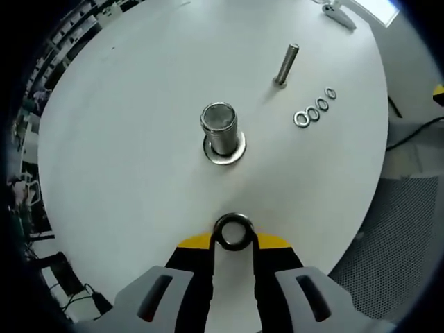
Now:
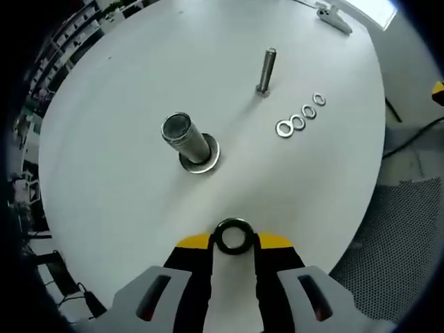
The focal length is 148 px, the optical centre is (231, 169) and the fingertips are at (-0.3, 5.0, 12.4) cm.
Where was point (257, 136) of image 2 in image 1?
[276, 126]
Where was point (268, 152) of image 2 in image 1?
[288, 142]
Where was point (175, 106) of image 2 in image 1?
[189, 98]
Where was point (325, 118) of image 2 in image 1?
[336, 111]
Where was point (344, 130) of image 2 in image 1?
[352, 122]
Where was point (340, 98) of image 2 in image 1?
[349, 92]
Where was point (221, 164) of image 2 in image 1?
[245, 154]
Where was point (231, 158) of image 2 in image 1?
[254, 149]
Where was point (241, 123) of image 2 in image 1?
[261, 113]
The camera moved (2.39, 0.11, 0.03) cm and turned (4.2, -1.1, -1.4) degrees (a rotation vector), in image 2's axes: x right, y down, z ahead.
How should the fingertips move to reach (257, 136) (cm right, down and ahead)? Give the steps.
In image 1: (276, 126)
Lens distortion: too large to triangulate
Estimated depth ≈ 13.8 cm
Right of the camera = (x - centre x) · depth / focal length = (257 - 231) · 13.8 / 148 = 2.4 cm
Down from the camera = (y - centre y) · depth / focal length = (136 - 169) · 13.8 / 148 = -3.1 cm
Offset = (right, down, depth) - fingertips = (2.4, -3.1, 13.8) - (-0.3, 5.0, 12.4) = (2.7, -8.1, 1.4) cm
Is that point where the fingertips would close? no
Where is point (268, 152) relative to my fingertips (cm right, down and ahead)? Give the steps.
In image 1: (288, 142)
Lens distortion: too large to triangulate
Estimated depth ≈ 13.5 cm
Right of the camera = (x - centre x) · depth / focal length = (268 - 231) · 13.5 / 148 = 3.4 cm
Down from the camera = (y - centre y) · depth / focal length = (152 - 169) · 13.5 / 148 = -1.6 cm
Offset = (right, down, depth) - fingertips = (3.4, -1.6, 13.5) - (-0.3, 5.0, 12.4) = (3.7, -6.6, 1.1) cm
Is that point where the fingertips would close? no
